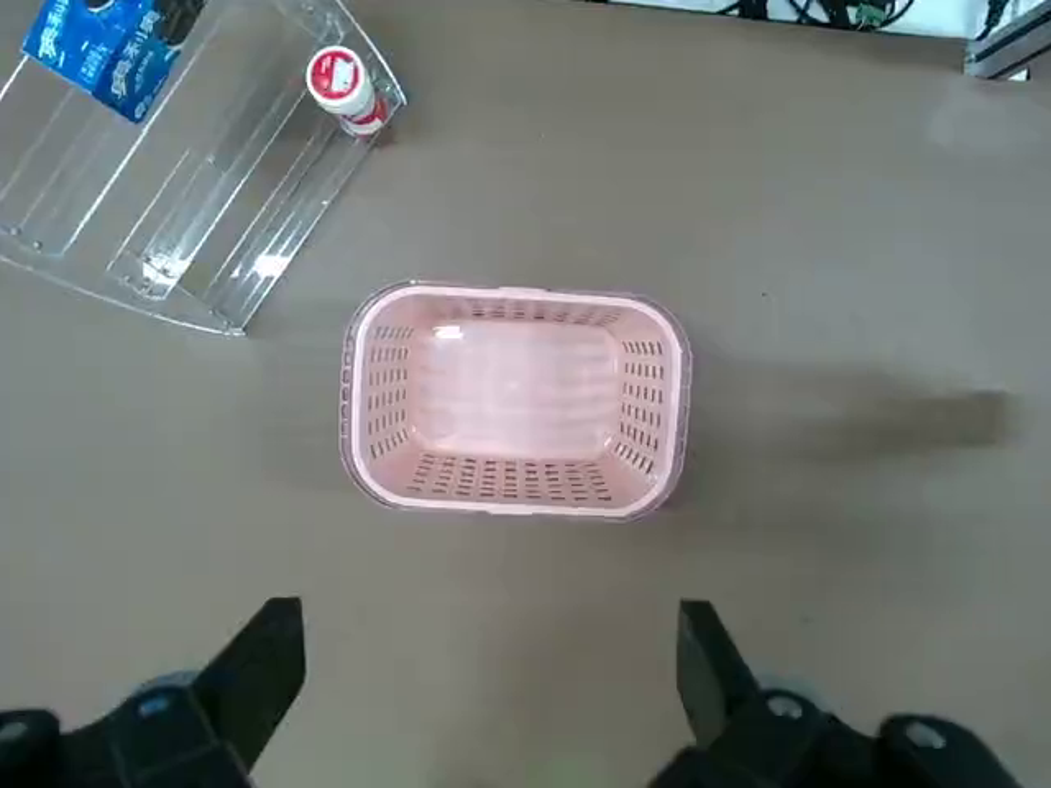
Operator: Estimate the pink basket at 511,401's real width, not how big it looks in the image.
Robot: Looks like 20 centimeters.
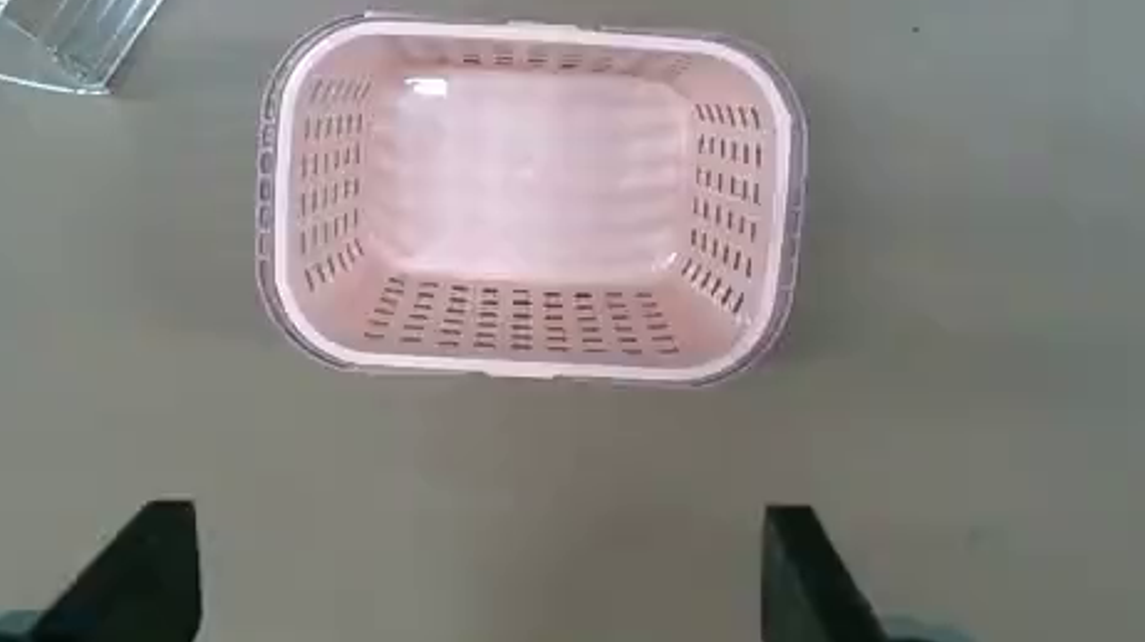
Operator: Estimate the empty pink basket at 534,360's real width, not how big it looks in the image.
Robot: Looks like 20 centimeters.
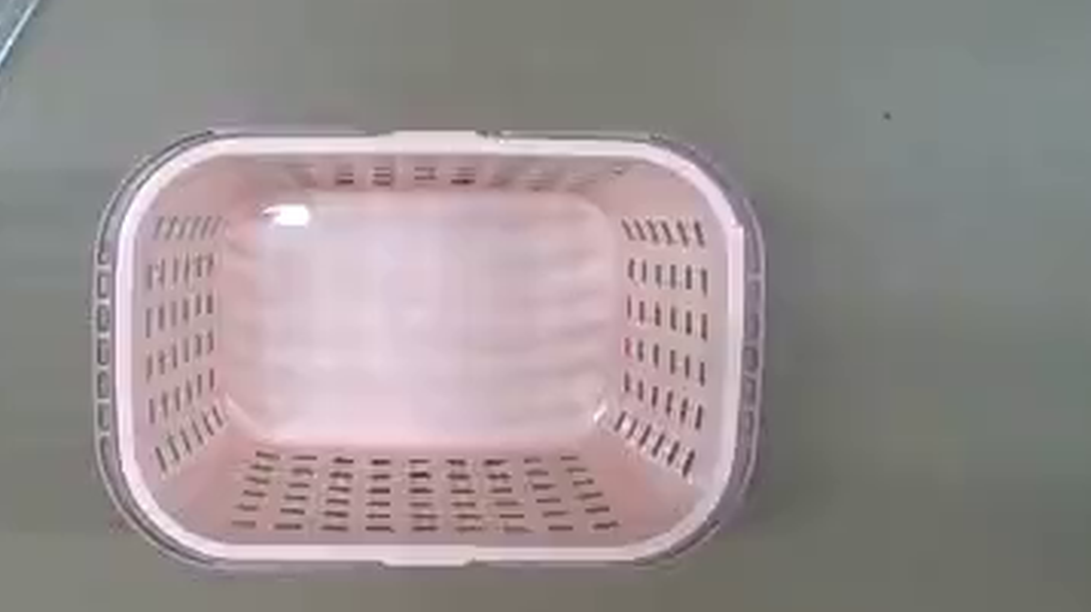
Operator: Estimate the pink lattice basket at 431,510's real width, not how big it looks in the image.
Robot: Looks like 20 centimeters.
